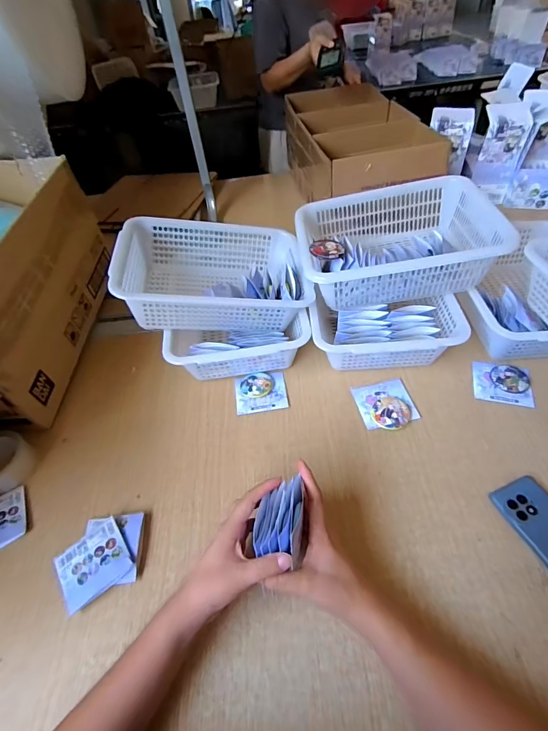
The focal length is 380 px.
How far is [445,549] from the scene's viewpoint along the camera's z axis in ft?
1.653

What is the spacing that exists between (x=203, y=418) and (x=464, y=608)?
458 mm

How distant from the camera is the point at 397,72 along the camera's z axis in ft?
6.071

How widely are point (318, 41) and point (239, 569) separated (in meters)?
1.302

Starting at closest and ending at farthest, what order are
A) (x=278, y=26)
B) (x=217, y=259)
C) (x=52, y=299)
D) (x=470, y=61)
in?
1. (x=52, y=299)
2. (x=217, y=259)
3. (x=278, y=26)
4. (x=470, y=61)

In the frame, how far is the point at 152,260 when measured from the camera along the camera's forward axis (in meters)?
0.751

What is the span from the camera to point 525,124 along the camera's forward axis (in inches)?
35.11

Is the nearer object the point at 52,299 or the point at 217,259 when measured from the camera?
the point at 52,299

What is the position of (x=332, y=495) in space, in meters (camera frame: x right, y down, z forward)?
(0.088, 0.194, 0.559)

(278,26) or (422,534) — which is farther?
(278,26)

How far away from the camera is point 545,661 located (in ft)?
1.393

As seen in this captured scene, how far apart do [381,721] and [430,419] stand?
1.290 feet

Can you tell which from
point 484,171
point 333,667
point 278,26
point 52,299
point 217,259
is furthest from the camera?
point 278,26

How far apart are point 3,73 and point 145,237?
33.6cm

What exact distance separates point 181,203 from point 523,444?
117.1cm

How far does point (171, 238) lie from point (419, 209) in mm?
509

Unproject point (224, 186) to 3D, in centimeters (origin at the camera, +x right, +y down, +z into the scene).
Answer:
(-16.4, -58.9, 123.6)

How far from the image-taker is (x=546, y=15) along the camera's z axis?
171.9cm

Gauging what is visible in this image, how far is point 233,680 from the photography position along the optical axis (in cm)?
43.3

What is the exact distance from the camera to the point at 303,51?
3.715ft

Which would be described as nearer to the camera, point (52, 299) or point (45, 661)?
point (45, 661)

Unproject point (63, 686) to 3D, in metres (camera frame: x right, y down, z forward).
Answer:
(-0.242, 0.369, 0.431)

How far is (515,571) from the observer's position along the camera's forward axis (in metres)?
0.479
